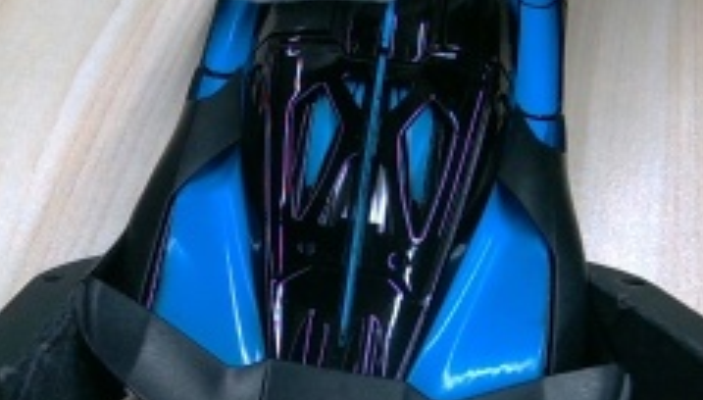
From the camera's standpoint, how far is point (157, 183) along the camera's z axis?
0.084 meters

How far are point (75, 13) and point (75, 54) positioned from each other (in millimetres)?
13

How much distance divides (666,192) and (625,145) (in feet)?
0.040

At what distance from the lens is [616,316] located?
0.262 feet

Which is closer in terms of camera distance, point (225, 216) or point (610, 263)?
point (225, 216)

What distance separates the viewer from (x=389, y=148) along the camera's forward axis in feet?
0.269

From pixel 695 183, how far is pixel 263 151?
9.3 centimetres

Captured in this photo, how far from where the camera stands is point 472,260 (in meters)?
0.078

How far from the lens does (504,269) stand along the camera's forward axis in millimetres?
78

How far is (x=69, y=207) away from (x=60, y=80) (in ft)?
0.108

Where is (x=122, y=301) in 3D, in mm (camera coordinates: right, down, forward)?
(-27, 12, 71)

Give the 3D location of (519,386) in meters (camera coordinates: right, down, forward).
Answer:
(0.018, 0.020, 0.070)

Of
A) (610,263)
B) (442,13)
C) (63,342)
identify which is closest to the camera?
(63,342)

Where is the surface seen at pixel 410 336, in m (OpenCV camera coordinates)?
(0.007, 0.016, 0.073)

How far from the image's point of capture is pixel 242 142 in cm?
8.4

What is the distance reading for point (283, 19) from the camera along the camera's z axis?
91 mm

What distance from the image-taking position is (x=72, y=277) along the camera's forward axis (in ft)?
0.259

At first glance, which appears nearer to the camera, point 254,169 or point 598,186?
point 254,169

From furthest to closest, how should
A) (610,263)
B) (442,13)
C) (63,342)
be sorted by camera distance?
(610,263) > (442,13) > (63,342)

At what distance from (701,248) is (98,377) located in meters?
0.109

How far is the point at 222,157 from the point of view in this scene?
0.084 metres

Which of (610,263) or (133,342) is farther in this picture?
(610,263)

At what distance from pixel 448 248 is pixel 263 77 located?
34 millimetres
